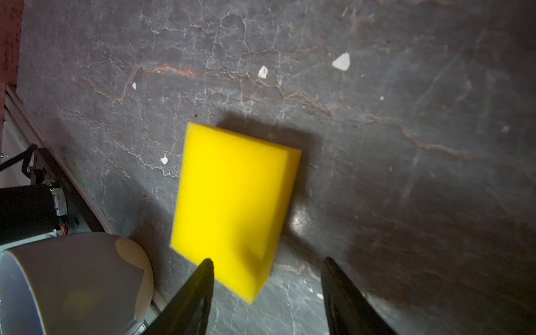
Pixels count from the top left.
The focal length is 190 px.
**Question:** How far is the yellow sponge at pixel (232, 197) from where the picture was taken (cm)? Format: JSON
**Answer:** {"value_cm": 10.7}

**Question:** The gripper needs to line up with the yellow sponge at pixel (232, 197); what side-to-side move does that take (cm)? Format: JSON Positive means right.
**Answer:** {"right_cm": -1.7}

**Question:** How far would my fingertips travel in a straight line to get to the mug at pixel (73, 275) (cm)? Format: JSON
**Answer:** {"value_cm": 14.1}

